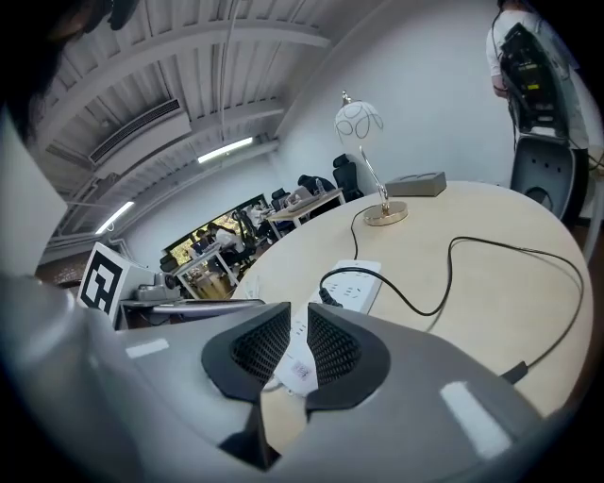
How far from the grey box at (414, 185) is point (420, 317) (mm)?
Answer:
Approximately 509 mm.
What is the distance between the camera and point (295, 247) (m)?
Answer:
Roughly 0.542 m.
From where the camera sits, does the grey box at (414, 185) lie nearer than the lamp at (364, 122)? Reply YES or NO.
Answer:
NO
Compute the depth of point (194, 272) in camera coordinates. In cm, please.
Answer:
That's 304.4 cm.
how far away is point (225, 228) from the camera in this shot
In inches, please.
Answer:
80.4 in from the camera.
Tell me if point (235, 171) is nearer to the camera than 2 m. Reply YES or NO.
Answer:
NO
